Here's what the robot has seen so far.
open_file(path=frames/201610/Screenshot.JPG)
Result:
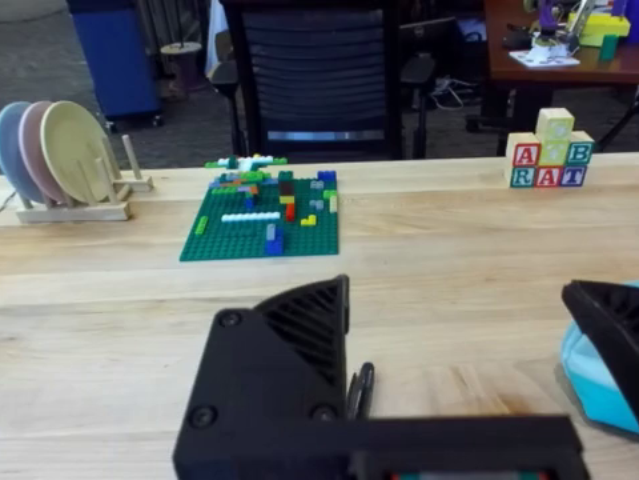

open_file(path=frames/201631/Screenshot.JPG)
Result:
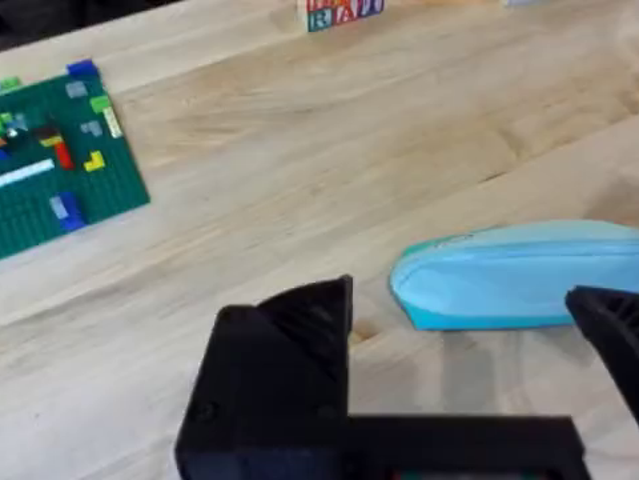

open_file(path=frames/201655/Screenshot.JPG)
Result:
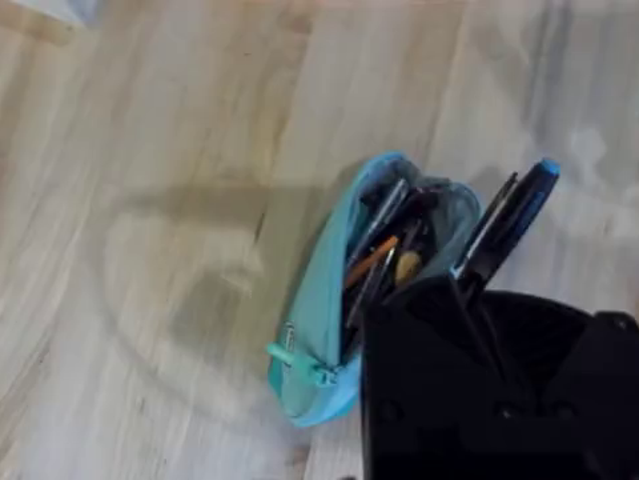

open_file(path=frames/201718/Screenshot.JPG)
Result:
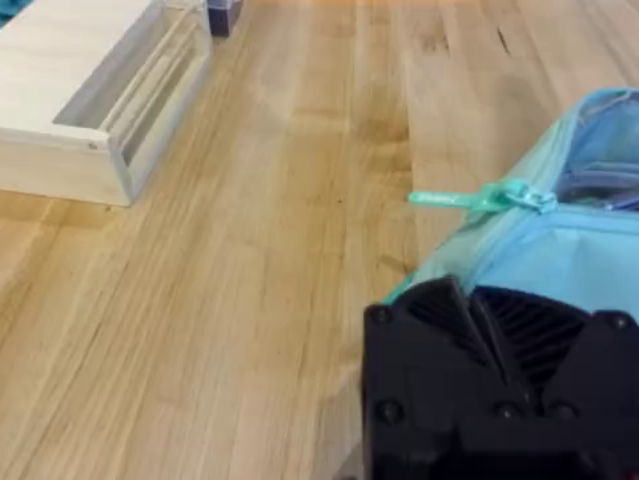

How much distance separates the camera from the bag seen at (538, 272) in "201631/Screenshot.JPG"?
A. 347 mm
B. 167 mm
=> A
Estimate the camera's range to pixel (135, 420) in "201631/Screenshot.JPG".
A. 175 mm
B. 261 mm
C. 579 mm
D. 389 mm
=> D
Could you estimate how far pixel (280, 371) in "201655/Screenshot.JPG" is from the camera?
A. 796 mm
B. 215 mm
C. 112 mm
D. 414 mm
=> D
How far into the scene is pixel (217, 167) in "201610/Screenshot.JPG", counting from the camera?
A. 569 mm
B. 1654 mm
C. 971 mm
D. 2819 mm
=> A
